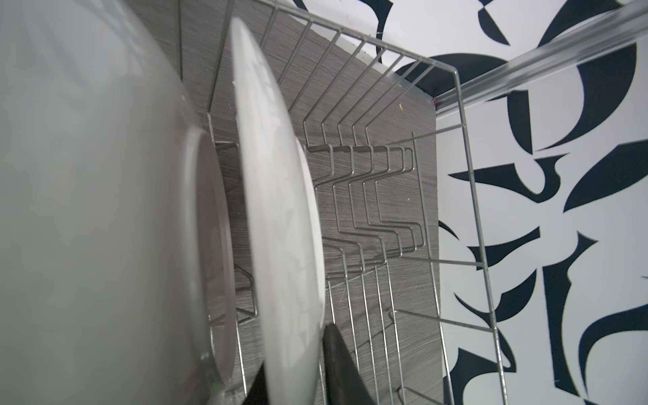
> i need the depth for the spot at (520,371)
36.7 centimeters
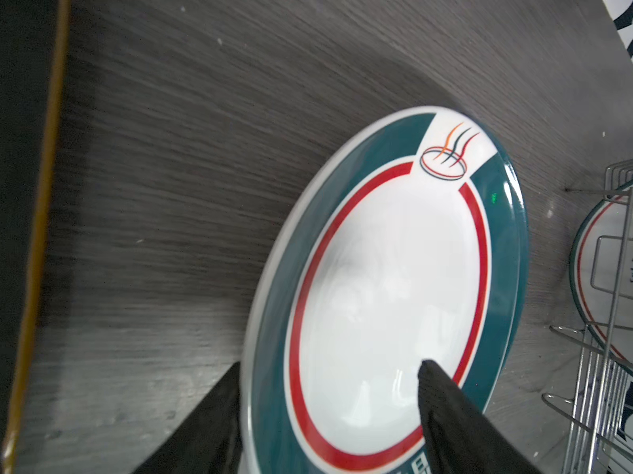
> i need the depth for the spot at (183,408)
12.7 centimeters
